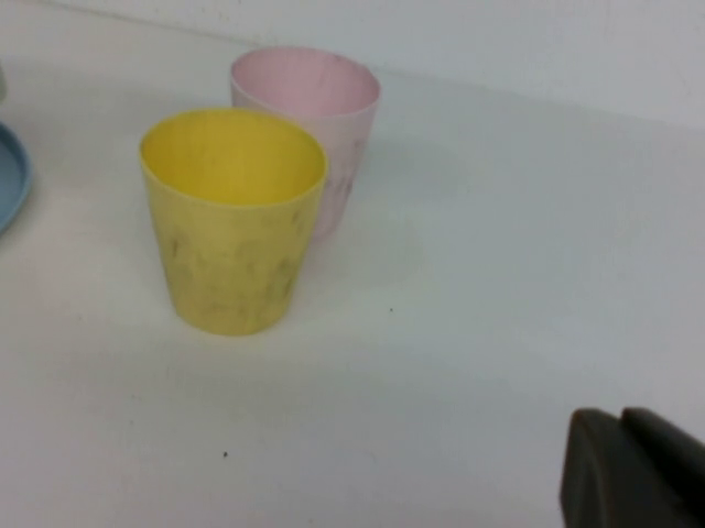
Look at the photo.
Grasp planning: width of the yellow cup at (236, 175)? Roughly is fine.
7 centimetres.
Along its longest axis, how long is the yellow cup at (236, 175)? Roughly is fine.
10 centimetres.
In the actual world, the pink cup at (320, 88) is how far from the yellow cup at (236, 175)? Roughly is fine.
9 centimetres.
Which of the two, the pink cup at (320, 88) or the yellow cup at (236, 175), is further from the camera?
The pink cup.
